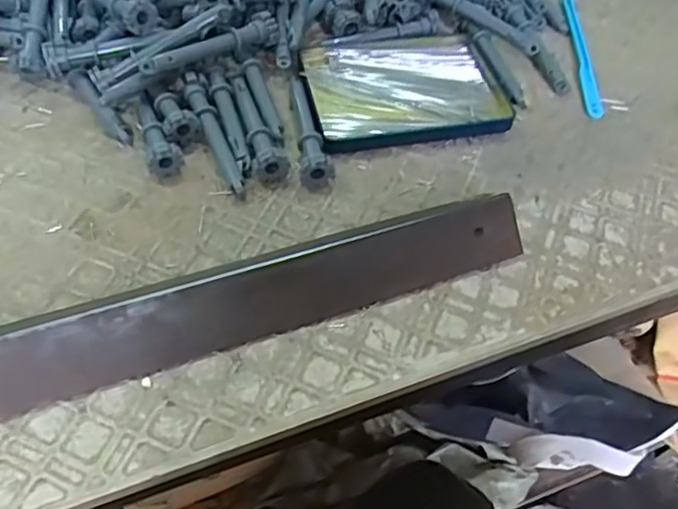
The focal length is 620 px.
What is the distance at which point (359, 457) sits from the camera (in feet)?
3.172

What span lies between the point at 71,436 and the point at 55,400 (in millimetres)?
19

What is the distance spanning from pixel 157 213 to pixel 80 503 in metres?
0.156

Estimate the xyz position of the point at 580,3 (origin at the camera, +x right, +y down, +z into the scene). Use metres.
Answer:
(0.196, -0.203, 0.502)

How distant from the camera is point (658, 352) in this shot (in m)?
0.865

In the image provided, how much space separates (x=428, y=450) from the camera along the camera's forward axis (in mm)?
897

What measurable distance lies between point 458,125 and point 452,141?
1.4 centimetres

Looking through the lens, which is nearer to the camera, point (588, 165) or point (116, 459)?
point (116, 459)

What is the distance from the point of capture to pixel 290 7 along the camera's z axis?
1.417 feet

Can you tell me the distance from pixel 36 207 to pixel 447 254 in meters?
0.228

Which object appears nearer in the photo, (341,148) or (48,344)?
(48,344)

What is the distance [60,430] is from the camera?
27.3cm

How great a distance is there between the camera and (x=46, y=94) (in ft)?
1.315

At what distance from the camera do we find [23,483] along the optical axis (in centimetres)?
25.8

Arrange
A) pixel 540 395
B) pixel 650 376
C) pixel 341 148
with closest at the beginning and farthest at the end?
pixel 341 148 → pixel 650 376 → pixel 540 395

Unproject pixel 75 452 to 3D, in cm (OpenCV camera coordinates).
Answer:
(-11.4, 8.5, 26.7)

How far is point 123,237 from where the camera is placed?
33.7cm

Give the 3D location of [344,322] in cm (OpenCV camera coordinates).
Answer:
(0.3, 3.4, 31.4)

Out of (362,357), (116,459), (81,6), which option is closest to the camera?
(116,459)

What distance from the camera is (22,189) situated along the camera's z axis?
0.352 meters

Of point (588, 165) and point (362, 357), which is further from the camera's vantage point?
point (588, 165)

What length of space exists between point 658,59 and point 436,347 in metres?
0.313

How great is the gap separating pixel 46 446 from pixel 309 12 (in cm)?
32.6
